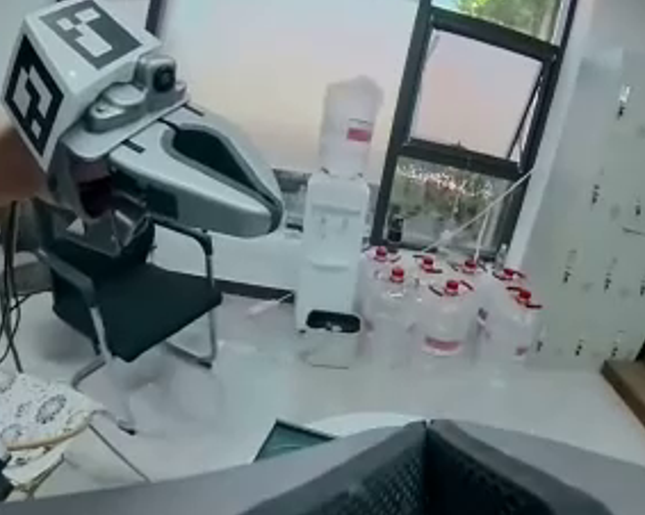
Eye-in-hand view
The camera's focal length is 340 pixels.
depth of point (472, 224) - 2.4 m
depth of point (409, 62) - 2.1 m
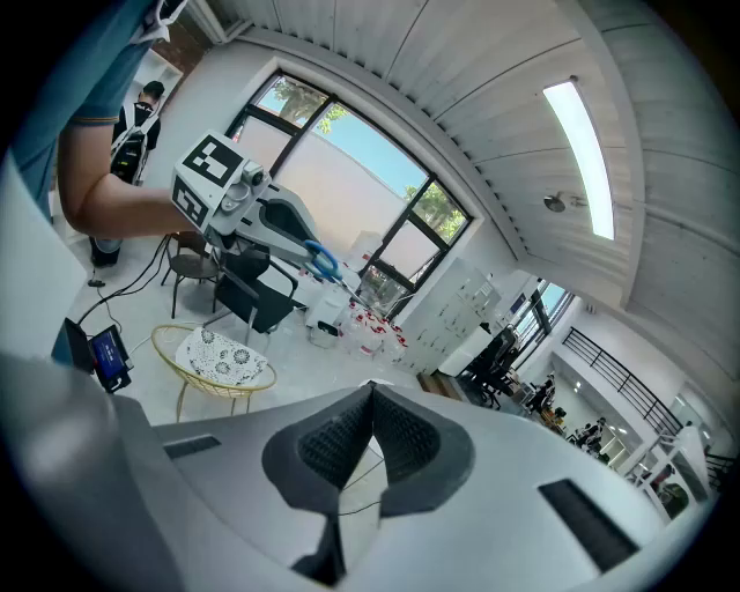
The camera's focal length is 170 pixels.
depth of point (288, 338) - 1.9 m
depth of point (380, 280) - 2.9 m
